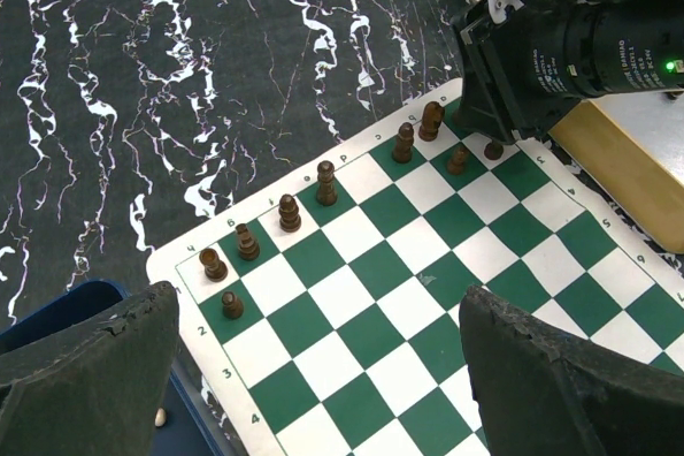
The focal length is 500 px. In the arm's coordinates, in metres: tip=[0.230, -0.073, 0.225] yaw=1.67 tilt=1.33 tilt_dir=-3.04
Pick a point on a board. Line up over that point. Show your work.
Board: at (336, 377)
Spot straight below the gripper: (321, 397)
Offset right in the picture ≈ 0.010 m
Offset up in the picture ≈ 0.014 m
Picture right, in the arm's axes = (cos(yaw), sin(yaw)) = (cos(1.67), sin(1.67)) = (-0.099, 0.995)
Picture up, in the arm's axes = (-sin(yaw), cos(yaw)) = (-0.995, -0.099)
Move = offset right · picture right + offset up · picture up = 0.010 · (-0.099, 0.995) + 0.014 · (-0.995, -0.099) = (-0.015, 0.009) m
New position = tip + move = (0.230, -0.073) + (-0.015, 0.009) = (0.215, -0.064) m
Length of the move = √((-0.015)² + 0.009²) = 0.017 m
Lined up to begin with (within 0.02 m)? 0.017 < 0.02, so yes
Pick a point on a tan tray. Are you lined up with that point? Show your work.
Tan tray: at (674, 218)
Spot straight below the gripper: (321, 397)
Offset right in the picture ≈ 0.259 m
Offset up in the picture ≈ 0.121 m
Picture right, in the arm's axes = (cos(yaw), sin(yaw)) = (cos(1.67), sin(1.67)) = (-0.099, 0.995)
Picture up, in the arm's axes = (-sin(yaw), cos(yaw)) = (-0.995, -0.099)
Move = offset right · picture right + offset up · picture up = 0.259 · (-0.099, 0.995) + 0.121 · (-0.995, -0.099) = (-0.146, 0.246) m
New position = tip + move = (0.230, -0.073) + (-0.146, 0.246) = (0.084, 0.173) m
Length of the move = √((-0.146)² + 0.246²) = 0.286 m
Lined up (within 0.02 m)? 0.286 ≥ 0.02, so no
